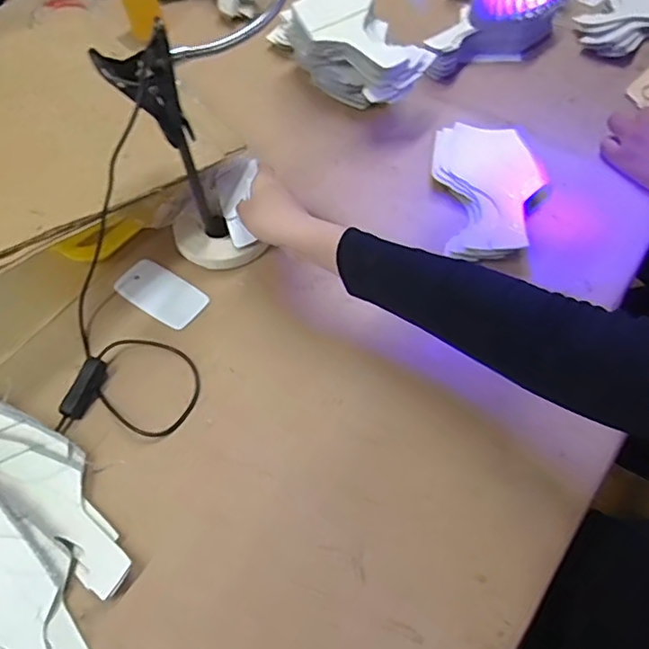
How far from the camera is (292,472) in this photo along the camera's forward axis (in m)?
0.501

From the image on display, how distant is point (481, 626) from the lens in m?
0.422

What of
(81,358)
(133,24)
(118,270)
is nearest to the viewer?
(81,358)

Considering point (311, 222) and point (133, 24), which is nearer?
point (311, 222)

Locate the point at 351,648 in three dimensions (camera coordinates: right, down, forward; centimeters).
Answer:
(2.0, 24.1, 42.3)

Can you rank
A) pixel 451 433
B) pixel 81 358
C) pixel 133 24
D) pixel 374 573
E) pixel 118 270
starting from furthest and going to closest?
pixel 133 24 > pixel 118 270 > pixel 81 358 > pixel 451 433 > pixel 374 573

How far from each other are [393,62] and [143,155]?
0.927ft

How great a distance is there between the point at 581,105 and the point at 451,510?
1.631 ft

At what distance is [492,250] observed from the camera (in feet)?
1.783

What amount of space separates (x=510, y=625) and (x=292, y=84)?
635mm

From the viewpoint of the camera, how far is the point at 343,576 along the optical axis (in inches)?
17.77

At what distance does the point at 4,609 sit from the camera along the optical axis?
0.441 metres

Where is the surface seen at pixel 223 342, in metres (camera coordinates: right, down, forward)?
(-0.101, 0.018, 0.570)

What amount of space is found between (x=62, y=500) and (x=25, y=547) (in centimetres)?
4.4

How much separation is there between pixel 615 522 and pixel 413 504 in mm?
215

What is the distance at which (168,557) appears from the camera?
46.6 centimetres

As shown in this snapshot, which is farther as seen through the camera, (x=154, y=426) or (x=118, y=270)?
(x=118, y=270)

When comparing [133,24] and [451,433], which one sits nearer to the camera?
[451,433]

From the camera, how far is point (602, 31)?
0.732 m

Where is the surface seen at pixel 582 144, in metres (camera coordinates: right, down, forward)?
(0.286, -0.200, 0.631)

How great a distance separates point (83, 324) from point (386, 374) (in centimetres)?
31.4

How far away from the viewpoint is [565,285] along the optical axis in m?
0.539

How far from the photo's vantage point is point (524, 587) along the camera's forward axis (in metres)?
0.431
